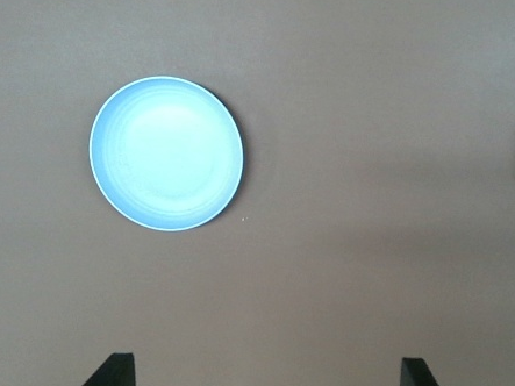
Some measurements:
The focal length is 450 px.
Q: How much is the width of the blue plate, in millimeters? A rough figure will do.
A: 198 mm, roughly.
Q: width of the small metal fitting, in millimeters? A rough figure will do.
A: I don't see a small metal fitting.
